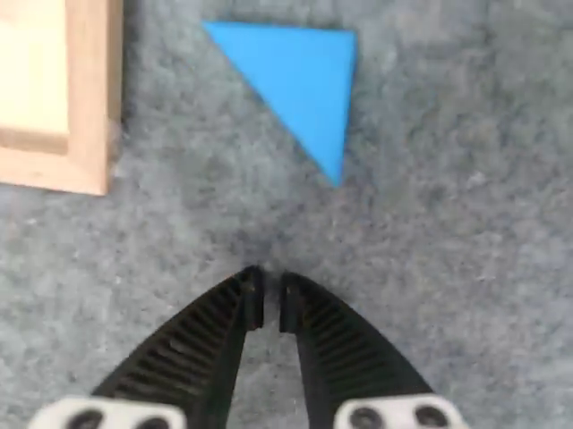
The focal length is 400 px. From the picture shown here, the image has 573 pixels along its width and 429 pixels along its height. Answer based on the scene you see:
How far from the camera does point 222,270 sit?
116 mm

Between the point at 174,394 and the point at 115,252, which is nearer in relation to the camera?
the point at 174,394

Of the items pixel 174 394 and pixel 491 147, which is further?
pixel 491 147

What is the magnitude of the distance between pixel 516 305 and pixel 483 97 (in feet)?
0.208

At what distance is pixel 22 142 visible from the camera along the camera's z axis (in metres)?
0.097

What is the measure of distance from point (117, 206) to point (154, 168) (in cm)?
1.5

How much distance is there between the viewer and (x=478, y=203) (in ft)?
0.364

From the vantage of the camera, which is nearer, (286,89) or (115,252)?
(286,89)

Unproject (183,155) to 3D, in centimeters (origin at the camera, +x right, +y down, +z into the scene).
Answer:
(-2.9, -1.5, 10.5)

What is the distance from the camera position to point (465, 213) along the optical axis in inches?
4.41

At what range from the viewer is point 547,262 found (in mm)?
118

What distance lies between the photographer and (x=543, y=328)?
0.411ft

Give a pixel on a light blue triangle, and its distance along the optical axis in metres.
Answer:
(300, 76), 0.091 metres

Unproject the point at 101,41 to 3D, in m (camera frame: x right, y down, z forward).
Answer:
(-0.043, -0.038, 0.089)

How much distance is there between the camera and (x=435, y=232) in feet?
0.373

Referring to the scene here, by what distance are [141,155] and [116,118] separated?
0.035 feet

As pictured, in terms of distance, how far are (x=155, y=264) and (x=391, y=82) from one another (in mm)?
81

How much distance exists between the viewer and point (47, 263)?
0.115 metres
